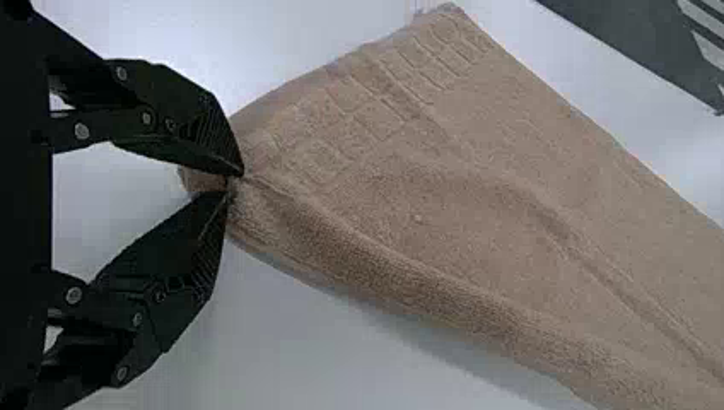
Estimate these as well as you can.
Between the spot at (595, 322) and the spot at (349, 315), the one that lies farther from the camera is the spot at (595, 322).
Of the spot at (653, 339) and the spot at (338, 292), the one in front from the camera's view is the spot at (338, 292).
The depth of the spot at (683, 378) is 28.5 cm.
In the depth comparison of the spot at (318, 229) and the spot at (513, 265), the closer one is the spot at (318, 229).
